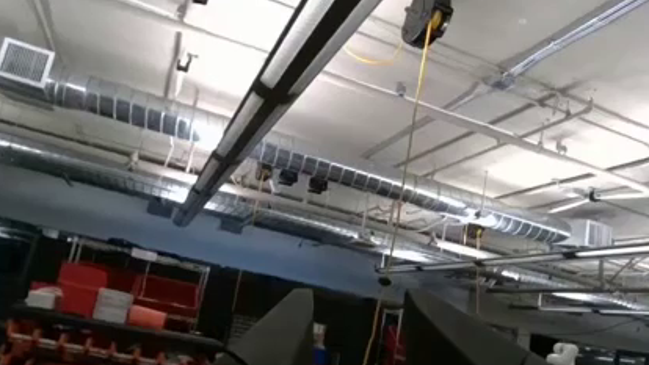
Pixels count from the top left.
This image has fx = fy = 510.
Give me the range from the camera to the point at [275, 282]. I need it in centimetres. 510 cm
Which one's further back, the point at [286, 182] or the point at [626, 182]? the point at [286, 182]
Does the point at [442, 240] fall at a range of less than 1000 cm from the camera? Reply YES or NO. YES
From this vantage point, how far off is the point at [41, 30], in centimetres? 359 cm
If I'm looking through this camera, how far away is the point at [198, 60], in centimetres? 359 cm
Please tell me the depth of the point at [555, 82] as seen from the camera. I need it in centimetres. 325 cm
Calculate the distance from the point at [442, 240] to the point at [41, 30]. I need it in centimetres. 417 cm
